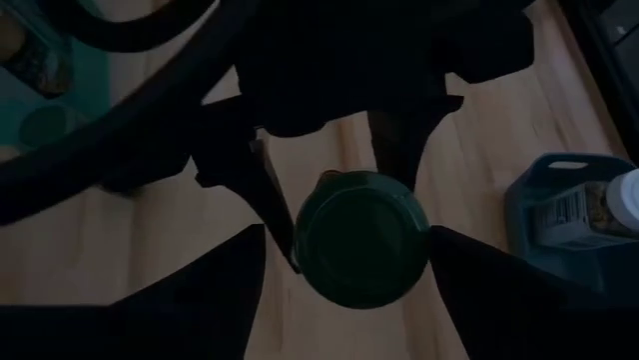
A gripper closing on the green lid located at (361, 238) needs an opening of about 4.4 cm.
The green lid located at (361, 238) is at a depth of 10.5 cm.
